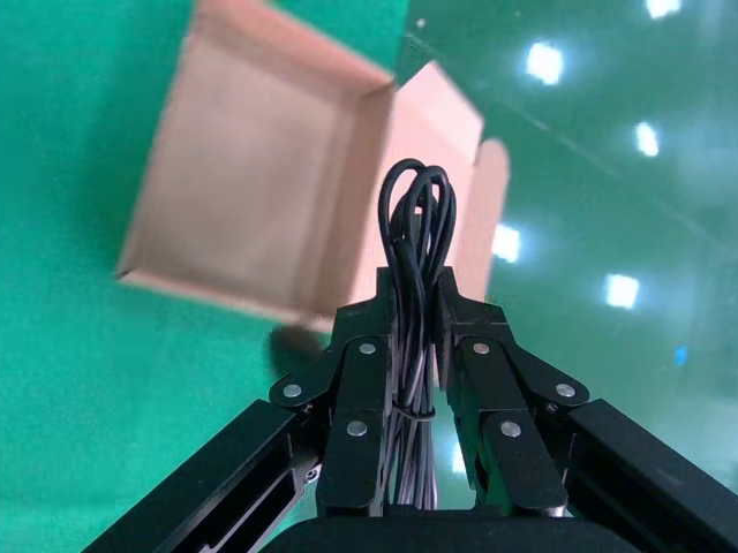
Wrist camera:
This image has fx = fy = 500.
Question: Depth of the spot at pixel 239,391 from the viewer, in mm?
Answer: roughly 399mm

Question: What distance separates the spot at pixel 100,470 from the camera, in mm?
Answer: roughly 349mm

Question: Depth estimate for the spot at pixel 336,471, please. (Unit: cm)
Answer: roughly 8cm

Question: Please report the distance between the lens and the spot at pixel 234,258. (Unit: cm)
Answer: roughly 39cm

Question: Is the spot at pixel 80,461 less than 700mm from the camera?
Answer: yes

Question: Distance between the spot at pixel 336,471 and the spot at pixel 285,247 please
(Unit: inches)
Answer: roughly 13in

